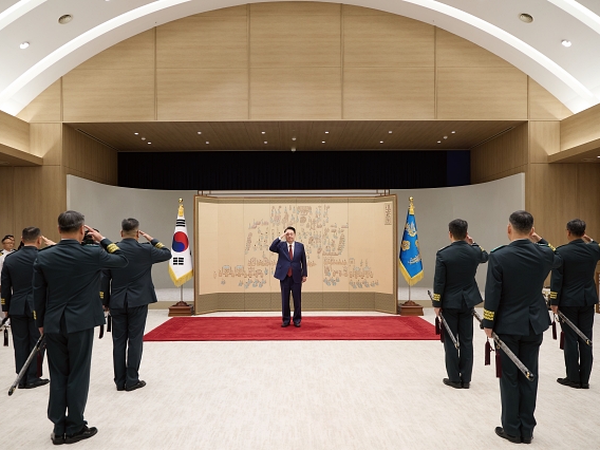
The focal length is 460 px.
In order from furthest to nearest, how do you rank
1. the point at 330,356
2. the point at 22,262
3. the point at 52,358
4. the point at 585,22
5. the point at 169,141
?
the point at 169,141 > the point at 585,22 > the point at 330,356 > the point at 22,262 > the point at 52,358

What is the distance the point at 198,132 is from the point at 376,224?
4988mm

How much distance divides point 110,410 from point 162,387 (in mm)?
692

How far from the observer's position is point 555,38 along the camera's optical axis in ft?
30.1

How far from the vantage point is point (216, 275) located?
31.3ft

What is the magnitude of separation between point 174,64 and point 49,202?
13.5 ft

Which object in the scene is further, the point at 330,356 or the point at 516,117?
the point at 516,117

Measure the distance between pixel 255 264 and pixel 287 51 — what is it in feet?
15.6

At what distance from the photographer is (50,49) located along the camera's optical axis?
950 cm

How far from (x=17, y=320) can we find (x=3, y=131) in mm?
6379

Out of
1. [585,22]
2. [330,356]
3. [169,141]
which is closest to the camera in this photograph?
[330,356]

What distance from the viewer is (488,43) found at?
397 inches

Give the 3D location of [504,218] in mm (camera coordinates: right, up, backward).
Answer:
(4882, 164, -10987)

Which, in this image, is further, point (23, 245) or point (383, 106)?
point (383, 106)

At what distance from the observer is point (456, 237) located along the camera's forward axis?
14.6 ft

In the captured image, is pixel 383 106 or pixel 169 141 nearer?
pixel 383 106

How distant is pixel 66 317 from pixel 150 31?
8.80m

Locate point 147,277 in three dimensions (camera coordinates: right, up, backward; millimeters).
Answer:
(-1546, -530, -4634)

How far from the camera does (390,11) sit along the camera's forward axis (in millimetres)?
10241

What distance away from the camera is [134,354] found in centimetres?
457

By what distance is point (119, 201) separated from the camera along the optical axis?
12.6m

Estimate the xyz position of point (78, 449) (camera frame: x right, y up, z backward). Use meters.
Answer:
(-1.55, -1.57, -3.19)

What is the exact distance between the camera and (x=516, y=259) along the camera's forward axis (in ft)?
10.5
